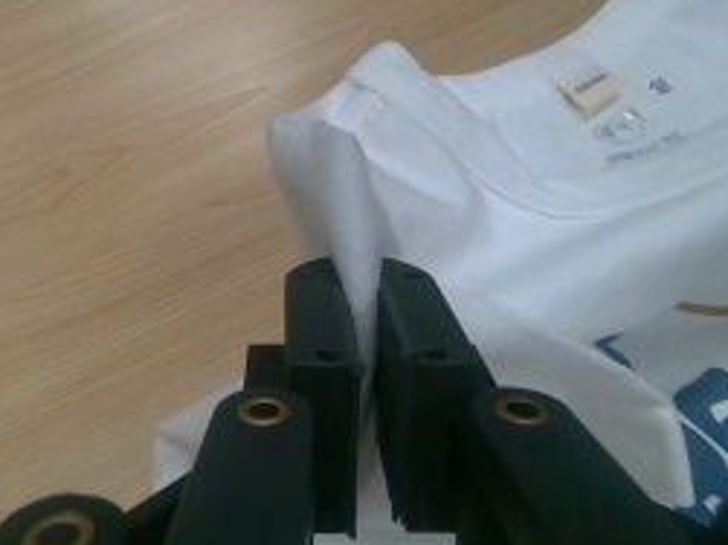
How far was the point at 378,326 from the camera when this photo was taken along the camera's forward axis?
0.097 m

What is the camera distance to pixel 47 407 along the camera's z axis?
0.189m

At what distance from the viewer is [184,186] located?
250mm

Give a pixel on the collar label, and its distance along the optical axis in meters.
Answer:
(590, 91), 0.187 meters

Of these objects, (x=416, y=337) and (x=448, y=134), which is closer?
(x=416, y=337)

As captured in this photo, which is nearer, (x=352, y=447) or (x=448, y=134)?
(x=352, y=447)

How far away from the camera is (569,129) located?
0.180 meters

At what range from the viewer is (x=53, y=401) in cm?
19.0

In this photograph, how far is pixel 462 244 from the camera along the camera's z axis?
14.9 cm

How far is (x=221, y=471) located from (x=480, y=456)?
0.028m

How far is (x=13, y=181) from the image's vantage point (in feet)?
0.797

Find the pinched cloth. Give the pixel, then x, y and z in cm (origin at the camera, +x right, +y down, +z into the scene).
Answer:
(340, 201), at (-0.4, -1.2, 10.9)

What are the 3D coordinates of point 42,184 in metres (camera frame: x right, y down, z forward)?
(-0.132, -0.036, 0.243)

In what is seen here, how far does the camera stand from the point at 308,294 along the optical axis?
0.314 ft

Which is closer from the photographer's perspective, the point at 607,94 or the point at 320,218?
the point at 320,218

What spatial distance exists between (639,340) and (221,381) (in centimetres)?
14.1

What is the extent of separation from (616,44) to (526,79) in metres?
0.032

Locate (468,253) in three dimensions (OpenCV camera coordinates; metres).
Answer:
(0.023, -0.004, 0.149)

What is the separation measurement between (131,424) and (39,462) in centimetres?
2.9
